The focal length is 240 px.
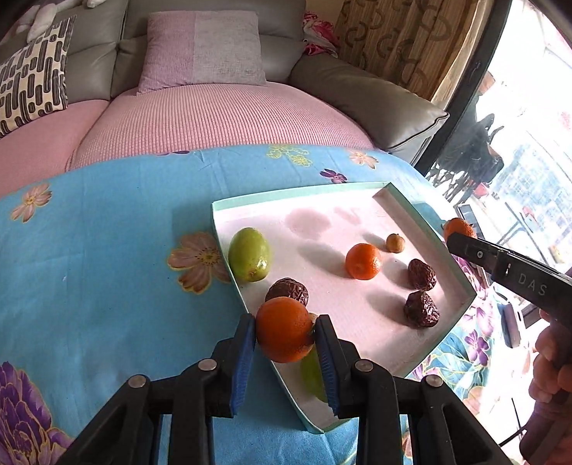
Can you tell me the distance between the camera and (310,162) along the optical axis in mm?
395

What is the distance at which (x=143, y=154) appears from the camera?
343 mm

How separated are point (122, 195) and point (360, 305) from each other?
12.25 inches

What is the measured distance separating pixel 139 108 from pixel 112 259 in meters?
0.43

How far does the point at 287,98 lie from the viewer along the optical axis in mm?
605

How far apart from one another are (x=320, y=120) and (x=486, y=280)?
51.1 cm

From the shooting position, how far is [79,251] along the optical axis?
0.600 ft

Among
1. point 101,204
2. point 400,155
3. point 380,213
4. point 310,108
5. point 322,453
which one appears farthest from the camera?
point 400,155

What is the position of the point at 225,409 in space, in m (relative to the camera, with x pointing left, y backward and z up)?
(0.019, -0.057, -0.055)

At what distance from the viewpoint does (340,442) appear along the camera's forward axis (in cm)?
13.2

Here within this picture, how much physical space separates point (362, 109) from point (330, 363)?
0.73 metres

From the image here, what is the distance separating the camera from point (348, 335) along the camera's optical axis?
202mm

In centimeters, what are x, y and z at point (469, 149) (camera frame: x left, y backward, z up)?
(-103.7, -99.0, 50.4)

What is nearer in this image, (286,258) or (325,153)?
(286,258)

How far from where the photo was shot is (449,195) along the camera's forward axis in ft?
3.94

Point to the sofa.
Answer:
(216,43)

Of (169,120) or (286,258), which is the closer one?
(286,258)

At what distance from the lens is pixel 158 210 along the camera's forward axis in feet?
0.81
